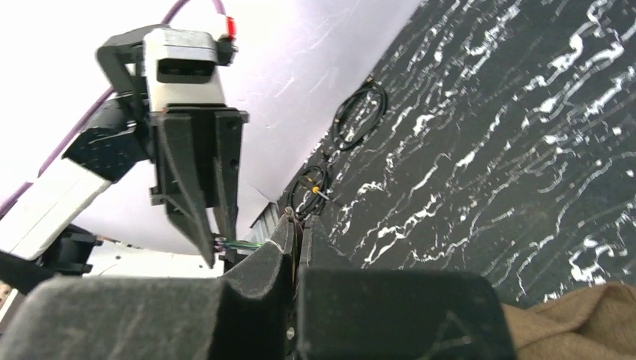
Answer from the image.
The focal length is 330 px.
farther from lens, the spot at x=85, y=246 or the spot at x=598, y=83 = The spot at x=85, y=246.
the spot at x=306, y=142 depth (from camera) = 792 millimetres.
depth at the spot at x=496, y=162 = 405 millimetres.
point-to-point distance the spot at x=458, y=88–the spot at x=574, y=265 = 309 millimetres.
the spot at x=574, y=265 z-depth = 299 millimetres.
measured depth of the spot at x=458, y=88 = 508 millimetres.
